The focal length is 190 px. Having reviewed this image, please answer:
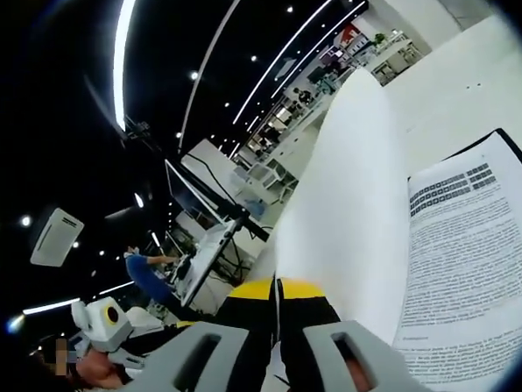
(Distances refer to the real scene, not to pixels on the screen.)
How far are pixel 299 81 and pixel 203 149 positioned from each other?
3.583m

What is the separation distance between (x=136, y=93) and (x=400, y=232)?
330.2 cm

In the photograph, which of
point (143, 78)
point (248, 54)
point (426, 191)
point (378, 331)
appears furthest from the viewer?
point (248, 54)

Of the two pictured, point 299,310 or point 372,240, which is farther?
point 372,240

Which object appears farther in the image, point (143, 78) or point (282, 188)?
point (282, 188)

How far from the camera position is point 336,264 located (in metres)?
0.245

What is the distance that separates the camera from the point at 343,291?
195 mm

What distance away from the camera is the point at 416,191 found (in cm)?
18.3

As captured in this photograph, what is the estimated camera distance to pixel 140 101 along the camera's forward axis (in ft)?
7.490

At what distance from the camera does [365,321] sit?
134 millimetres

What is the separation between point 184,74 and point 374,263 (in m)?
3.453

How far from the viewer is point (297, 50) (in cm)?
452.3

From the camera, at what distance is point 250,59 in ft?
11.197

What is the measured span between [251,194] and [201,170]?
147.4cm

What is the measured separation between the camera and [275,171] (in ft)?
10.254

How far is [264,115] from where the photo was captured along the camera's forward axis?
5293 millimetres

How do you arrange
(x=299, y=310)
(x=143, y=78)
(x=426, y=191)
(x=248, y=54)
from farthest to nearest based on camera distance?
(x=248, y=54), (x=143, y=78), (x=426, y=191), (x=299, y=310)

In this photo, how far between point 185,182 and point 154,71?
281.7 centimetres

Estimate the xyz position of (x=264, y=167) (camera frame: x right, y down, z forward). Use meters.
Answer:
(0.067, -0.487, 3.193)

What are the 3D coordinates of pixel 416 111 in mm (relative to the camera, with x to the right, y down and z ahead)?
(370, -209, 293)

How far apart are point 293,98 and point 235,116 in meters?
1.845

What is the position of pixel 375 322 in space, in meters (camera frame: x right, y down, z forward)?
(0.109, 0.124, 0.122)

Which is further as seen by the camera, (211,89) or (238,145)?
(238,145)
